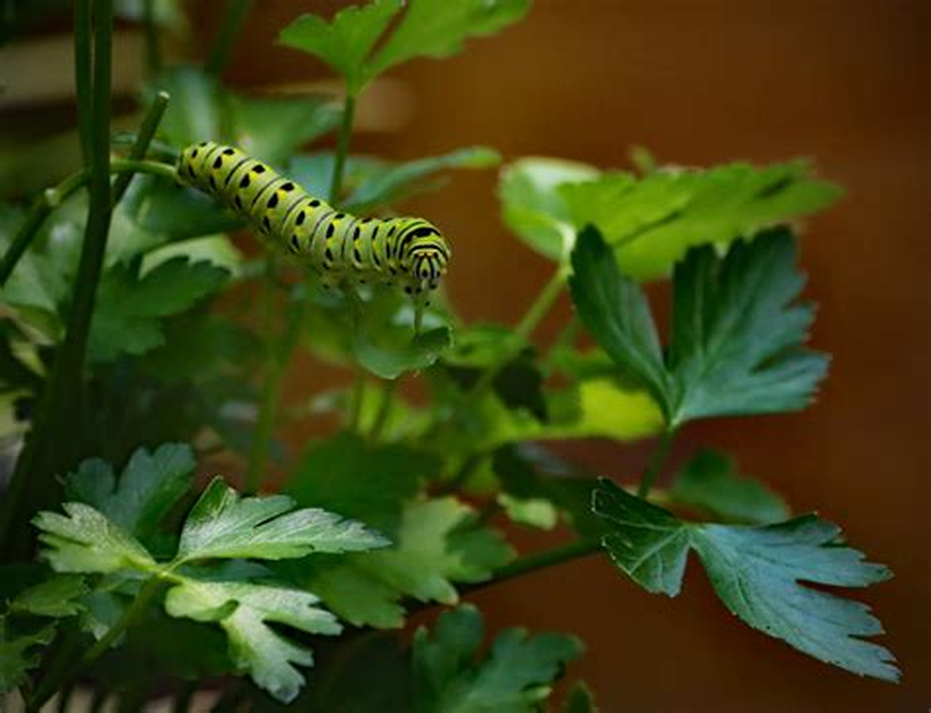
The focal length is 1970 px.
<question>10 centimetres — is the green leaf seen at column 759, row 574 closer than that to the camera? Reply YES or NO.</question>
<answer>NO</answer>
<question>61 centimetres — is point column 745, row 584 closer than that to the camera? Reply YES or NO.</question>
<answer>YES</answer>
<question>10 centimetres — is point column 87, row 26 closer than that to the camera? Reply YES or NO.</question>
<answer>NO</answer>
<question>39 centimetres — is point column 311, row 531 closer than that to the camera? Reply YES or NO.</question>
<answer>YES</answer>
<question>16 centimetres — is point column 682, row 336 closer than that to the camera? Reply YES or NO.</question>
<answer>NO</answer>
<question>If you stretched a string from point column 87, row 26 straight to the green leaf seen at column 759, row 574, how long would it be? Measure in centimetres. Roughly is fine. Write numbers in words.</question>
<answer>twelve centimetres</answer>
